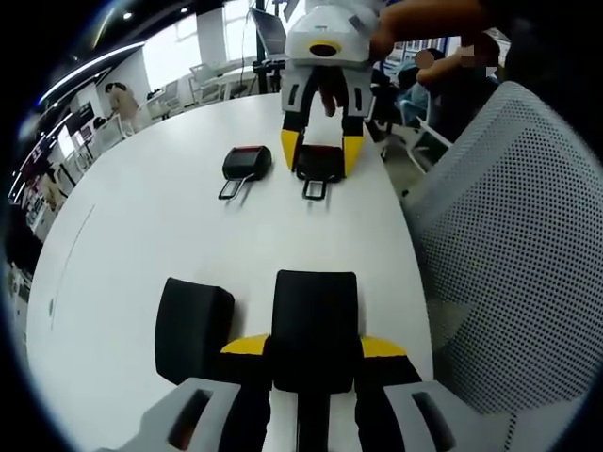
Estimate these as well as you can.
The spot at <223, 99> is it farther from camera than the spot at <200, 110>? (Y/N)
Y

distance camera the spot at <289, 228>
18.0 centimeters

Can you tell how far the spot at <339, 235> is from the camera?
17.5 centimeters

